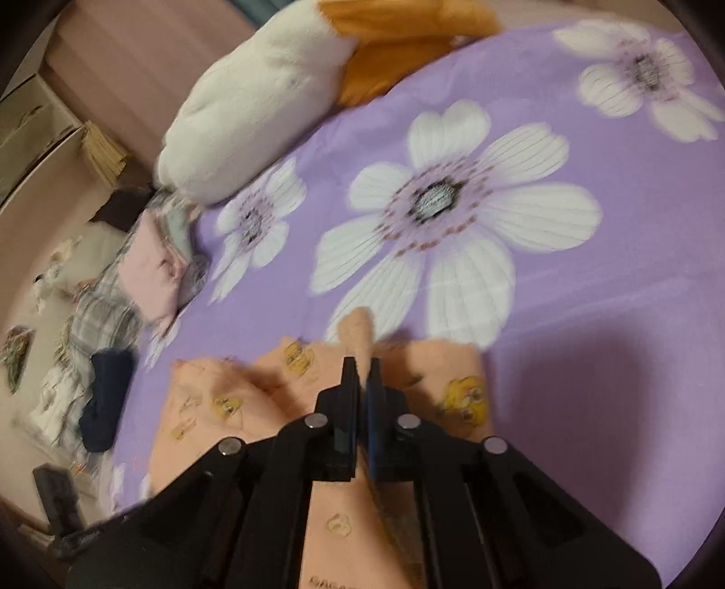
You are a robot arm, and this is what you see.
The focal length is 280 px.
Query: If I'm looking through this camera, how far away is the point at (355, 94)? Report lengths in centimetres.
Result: 28.3
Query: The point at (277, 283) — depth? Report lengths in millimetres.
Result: 282
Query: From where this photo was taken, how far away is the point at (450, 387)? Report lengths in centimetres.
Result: 11.4
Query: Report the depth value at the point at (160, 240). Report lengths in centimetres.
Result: 44.3
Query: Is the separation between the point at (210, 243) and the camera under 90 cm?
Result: Yep.
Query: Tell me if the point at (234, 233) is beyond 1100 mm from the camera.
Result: Nope.
